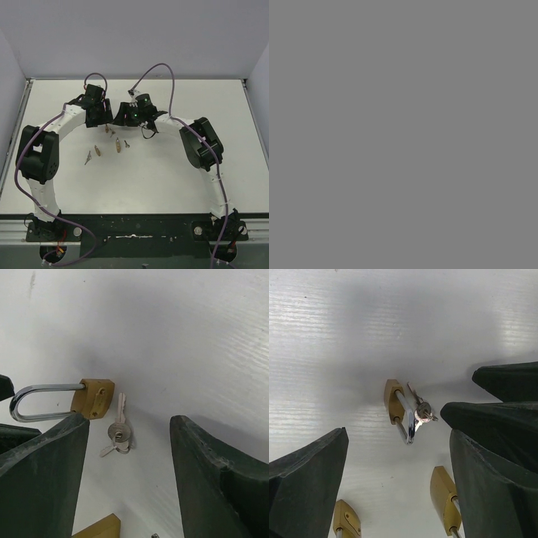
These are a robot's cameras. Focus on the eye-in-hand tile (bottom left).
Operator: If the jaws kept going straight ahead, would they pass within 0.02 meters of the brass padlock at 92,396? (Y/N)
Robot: N
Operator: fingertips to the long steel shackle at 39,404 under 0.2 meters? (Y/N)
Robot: Y
